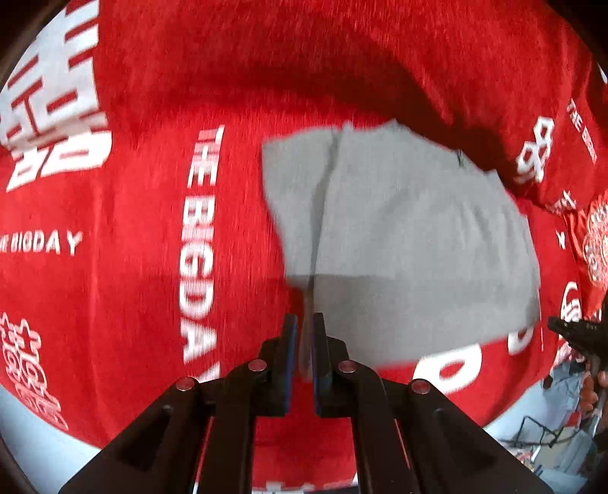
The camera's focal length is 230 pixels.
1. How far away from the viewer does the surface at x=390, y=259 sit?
Approx. 0.219 m
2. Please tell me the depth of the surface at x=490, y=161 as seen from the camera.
Approx. 0.284 m
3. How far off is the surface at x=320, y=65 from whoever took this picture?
Approx. 0.194 m
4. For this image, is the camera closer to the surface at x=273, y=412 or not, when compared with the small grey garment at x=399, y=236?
Yep
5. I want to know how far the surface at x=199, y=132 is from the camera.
Approx. 0.227 m
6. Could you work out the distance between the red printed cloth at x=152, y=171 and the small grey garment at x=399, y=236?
Approx. 0.283 m
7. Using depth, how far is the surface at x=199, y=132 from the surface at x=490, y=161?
Approx. 0.447 m
